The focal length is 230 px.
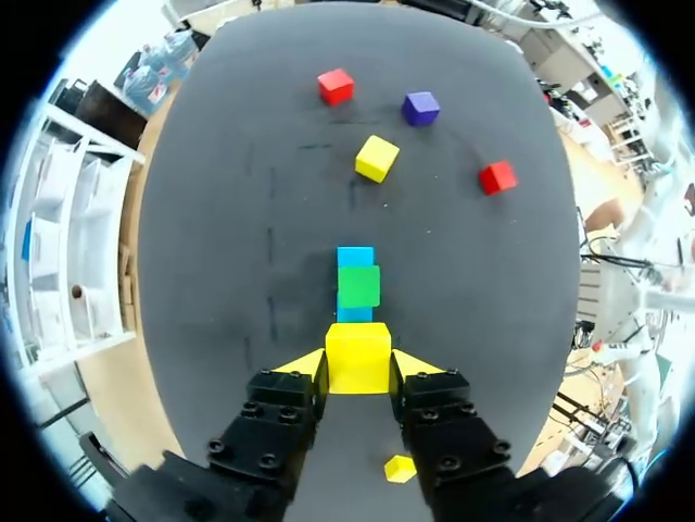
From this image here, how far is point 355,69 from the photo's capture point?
22.4 cm

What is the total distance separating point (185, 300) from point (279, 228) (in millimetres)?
148

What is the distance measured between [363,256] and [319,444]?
0.243 metres

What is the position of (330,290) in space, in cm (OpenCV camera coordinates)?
(-2.7, 2.5, 22.3)

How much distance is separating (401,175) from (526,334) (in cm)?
26.1

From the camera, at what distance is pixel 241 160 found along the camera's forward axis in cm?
21.6

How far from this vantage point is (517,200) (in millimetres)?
236

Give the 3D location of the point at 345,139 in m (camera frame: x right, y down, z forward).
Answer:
(-0.013, -0.138, 0.223)

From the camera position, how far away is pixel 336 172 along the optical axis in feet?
0.730

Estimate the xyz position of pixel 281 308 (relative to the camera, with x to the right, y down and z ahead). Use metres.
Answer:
(-0.077, 0.043, 0.220)

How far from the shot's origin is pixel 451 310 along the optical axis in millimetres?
230

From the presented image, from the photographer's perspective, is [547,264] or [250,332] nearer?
[250,332]

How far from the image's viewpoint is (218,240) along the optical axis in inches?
8.47

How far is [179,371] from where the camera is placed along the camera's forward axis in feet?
0.692

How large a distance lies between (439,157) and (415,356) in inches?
8.82

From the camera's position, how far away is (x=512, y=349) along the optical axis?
0.236 m

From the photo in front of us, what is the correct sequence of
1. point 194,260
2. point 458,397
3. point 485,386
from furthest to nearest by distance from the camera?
point 485,386 → point 194,260 → point 458,397

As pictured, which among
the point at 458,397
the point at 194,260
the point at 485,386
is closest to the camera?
the point at 458,397

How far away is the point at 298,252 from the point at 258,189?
82 mm

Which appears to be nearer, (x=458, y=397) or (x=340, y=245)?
(x=458, y=397)

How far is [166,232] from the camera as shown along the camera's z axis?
0.687 ft

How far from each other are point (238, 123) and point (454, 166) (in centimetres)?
26.8

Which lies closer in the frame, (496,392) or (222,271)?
(222,271)
